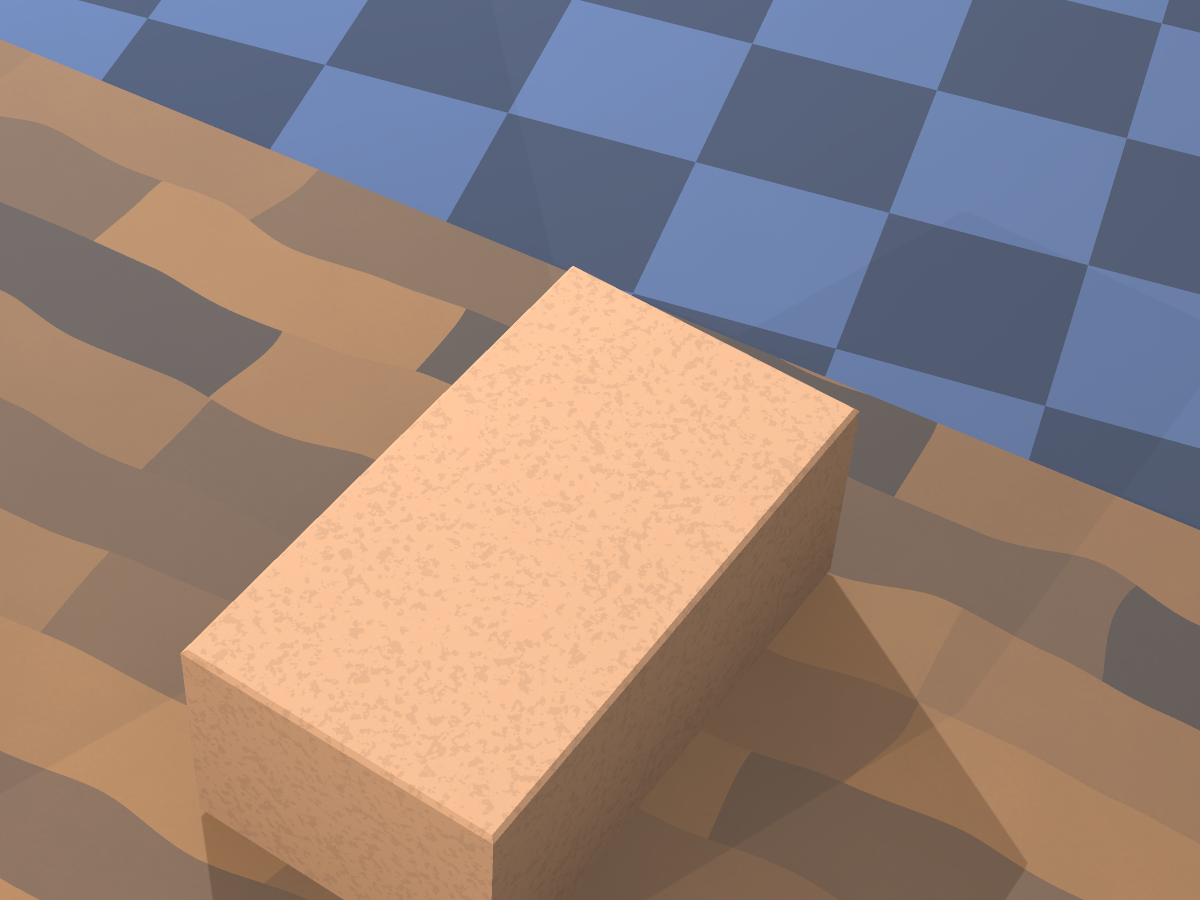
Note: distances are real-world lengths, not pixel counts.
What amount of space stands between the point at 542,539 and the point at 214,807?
0.071 m

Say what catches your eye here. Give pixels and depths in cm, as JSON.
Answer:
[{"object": "box", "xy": [520, 608], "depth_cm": 39.4}]

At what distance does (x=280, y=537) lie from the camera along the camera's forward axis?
45.8cm

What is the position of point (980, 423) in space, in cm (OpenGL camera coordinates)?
(7.3, 0.5, -48.6)

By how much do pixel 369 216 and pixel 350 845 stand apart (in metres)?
0.164

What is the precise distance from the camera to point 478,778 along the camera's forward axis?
14.65 inches

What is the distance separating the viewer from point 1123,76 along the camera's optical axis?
558mm

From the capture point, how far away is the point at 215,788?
40.9 centimetres

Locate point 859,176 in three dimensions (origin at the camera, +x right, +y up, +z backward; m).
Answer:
(0.055, 0.058, -0.532)

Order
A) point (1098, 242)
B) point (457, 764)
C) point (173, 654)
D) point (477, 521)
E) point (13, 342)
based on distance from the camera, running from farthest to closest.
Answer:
1. point (1098, 242)
2. point (13, 342)
3. point (173, 654)
4. point (477, 521)
5. point (457, 764)

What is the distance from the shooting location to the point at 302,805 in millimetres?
394

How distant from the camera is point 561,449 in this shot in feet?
1.366

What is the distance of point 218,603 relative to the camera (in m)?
0.447

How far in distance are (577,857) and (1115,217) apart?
0.660 ft

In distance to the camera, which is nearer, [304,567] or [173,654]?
[304,567]

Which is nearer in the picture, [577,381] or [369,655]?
[369,655]

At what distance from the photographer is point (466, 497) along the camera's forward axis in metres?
0.408

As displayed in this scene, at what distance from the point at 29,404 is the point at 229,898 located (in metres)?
0.117
